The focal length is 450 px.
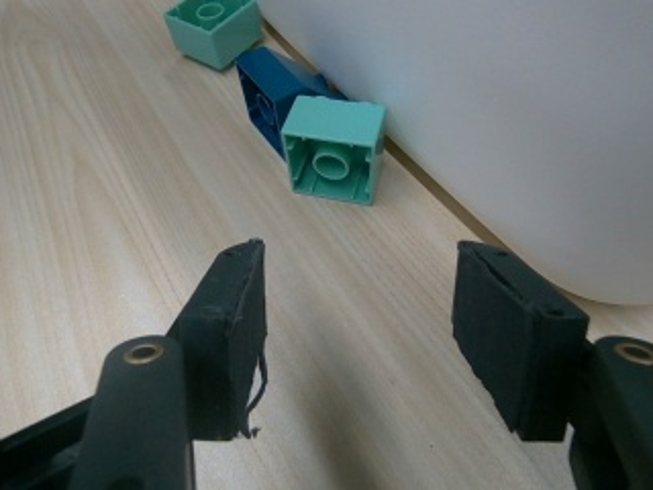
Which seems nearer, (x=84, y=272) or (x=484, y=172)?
(x=484, y=172)

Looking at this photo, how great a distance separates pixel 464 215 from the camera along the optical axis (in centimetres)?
16.2

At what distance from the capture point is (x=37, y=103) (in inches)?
8.28

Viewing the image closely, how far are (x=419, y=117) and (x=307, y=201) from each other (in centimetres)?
5.1

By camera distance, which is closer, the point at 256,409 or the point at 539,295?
the point at 539,295

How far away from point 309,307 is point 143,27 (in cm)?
19.2

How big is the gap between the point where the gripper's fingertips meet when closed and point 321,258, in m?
0.044

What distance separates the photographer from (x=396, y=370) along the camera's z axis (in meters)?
0.133

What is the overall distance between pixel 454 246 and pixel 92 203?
0.140 m

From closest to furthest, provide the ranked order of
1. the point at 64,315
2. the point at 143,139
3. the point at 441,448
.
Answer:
the point at 441,448 → the point at 64,315 → the point at 143,139

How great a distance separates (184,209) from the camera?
0.171 metres

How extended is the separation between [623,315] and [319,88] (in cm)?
12.8

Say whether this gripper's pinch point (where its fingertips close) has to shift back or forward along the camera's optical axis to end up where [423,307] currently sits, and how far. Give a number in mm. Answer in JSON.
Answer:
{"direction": "forward", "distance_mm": 31}

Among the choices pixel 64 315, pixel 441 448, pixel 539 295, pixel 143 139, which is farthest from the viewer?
pixel 143 139

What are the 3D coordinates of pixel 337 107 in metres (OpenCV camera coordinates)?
(0.004, -0.046, 0.150)

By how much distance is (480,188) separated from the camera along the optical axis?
0.138 metres

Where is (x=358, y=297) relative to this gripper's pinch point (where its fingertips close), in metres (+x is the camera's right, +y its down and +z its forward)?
(0.003, 0.011, 0.034)

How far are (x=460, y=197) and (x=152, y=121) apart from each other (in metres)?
0.139

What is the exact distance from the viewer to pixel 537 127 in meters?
0.106

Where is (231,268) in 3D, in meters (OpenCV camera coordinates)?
(-0.018, 0.005, 0.086)

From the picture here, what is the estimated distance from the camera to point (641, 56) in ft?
0.256

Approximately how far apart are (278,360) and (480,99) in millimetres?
94

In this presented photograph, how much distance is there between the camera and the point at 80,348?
0.467 ft

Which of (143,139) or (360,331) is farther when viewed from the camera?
(143,139)

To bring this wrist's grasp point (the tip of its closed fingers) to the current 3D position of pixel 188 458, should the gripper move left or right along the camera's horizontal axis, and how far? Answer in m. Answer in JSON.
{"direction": "left", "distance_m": 0.024}

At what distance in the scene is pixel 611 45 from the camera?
81mm

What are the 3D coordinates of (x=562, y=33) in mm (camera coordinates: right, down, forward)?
(46, -42, 87)
